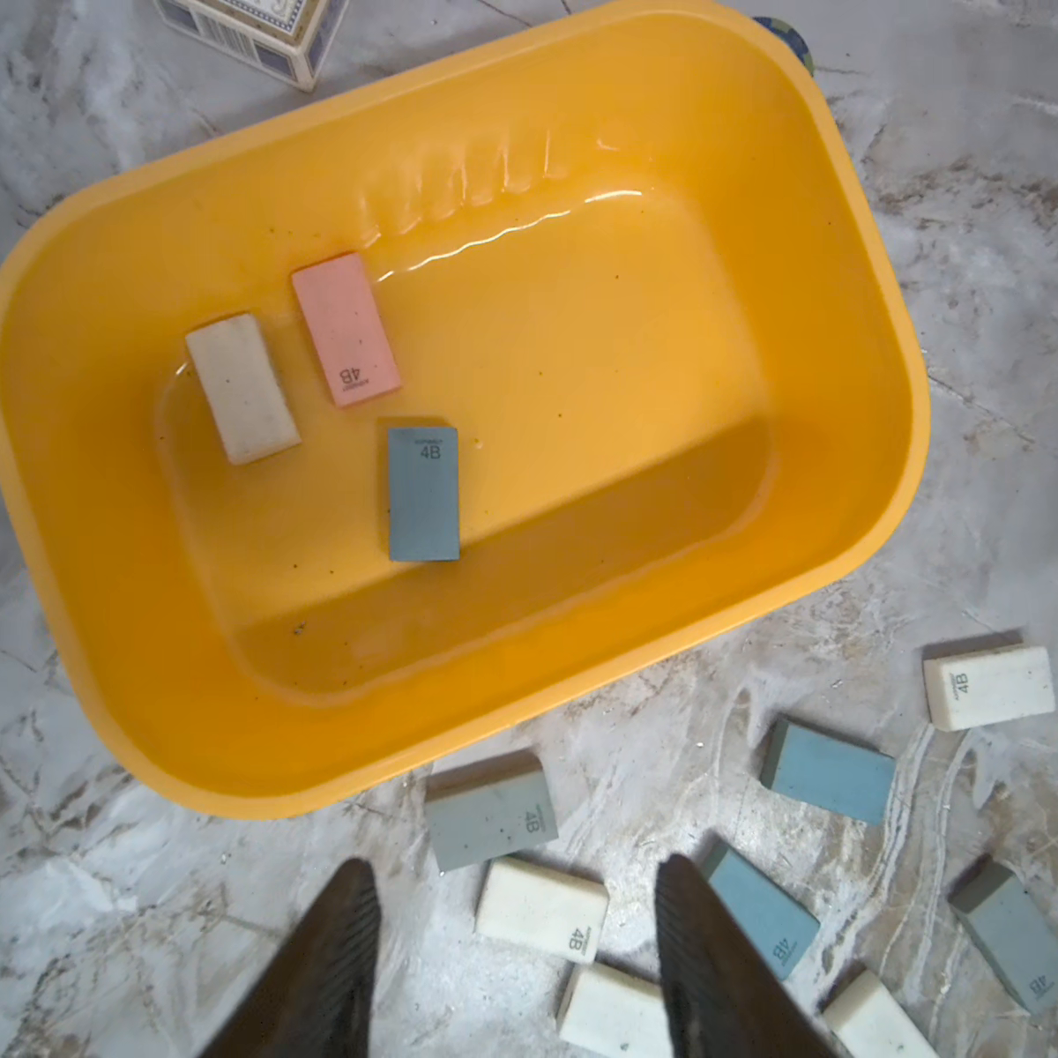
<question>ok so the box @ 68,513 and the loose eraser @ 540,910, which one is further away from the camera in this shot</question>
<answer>The loose eraser</answer>
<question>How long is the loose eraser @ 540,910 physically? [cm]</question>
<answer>4.4 cm</answer>
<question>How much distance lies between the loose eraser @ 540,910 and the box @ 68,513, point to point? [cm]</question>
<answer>18.9 cm</answer>
